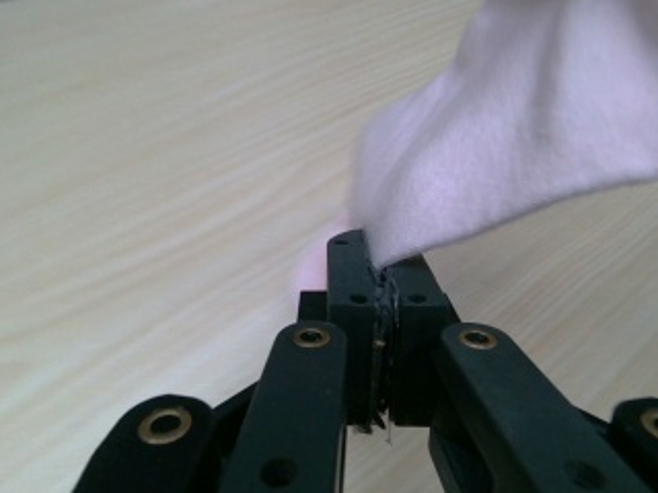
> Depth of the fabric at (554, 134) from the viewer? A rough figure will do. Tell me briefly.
The fabric at (554, 134) lies at roughly 3 in from the camera.
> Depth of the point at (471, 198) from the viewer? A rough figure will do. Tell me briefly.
The point at (471, 198) lies at roughly 4 in from the camera.
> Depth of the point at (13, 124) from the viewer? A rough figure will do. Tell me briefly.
The point at (13, 124) lies at roughly 10 in from the camera.
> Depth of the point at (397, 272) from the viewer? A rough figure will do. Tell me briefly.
The point at (397, 272) lies at roughly 4 in from the camera.
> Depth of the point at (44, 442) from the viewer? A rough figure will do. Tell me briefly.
The point at (44, 442) lies at roughly 6 in from the camera.
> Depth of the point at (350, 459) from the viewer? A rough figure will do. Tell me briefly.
The point at (350, 459) lies at roughly 6 in from the camera.
